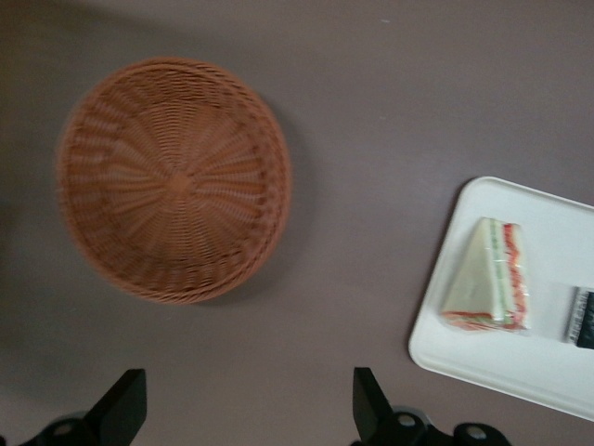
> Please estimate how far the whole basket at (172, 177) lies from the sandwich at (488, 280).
About 0.409 meters, straight-line.
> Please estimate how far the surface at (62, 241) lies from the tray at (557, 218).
About 0.662 meters, straight-line.
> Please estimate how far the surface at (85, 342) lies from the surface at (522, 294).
About 0.571 meters, straight-line.
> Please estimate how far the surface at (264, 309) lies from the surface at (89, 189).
About 0.276 meters, straight-line.
